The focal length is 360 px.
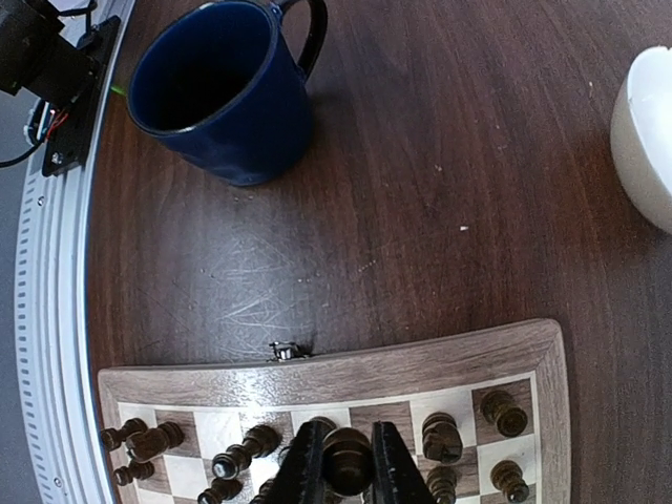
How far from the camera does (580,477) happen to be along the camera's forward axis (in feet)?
0.50

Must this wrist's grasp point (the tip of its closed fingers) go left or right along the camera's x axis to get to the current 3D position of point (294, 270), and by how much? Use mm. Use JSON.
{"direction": "left", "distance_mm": 29}

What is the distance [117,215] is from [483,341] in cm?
27.2

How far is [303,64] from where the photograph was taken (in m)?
0.20

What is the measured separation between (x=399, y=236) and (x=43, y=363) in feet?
1.08

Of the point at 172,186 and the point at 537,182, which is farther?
the point at 172,186

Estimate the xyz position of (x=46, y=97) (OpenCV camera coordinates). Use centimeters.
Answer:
(-29.3, -15.2, 24.7)

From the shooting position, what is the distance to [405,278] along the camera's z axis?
0.645ft

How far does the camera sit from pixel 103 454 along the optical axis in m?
0.21

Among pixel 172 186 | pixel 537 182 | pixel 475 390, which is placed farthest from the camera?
pixel 172 186

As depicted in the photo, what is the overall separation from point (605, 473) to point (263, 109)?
0.944 feet

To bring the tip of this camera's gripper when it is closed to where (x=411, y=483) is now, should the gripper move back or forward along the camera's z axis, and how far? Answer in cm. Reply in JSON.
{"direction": "back", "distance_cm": 3.0}

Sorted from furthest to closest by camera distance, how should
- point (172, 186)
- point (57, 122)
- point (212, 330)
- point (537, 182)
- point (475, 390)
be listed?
point (57, 122) → point (172, 186) → point (212, 330) → point (537, 182) → point (475, 390)

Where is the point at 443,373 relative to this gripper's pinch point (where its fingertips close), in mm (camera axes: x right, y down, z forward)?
(48, 5, 68)

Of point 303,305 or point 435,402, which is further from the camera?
point 303,305

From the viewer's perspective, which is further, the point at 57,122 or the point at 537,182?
the point at 57,122

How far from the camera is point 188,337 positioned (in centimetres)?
21.5

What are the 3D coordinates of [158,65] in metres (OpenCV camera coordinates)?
(-0.106, -0.107, 0.169)

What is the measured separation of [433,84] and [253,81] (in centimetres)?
13.0

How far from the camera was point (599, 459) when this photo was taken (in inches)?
5.98

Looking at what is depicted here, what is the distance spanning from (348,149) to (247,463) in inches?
7.24

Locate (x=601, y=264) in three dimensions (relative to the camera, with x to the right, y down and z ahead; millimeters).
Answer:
(156, 9, 175)

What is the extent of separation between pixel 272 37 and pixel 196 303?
0.543 ft

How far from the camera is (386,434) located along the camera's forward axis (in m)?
0.08

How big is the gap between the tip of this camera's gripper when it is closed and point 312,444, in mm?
18

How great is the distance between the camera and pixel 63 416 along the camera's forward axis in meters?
0.22

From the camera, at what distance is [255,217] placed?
22.1 cm
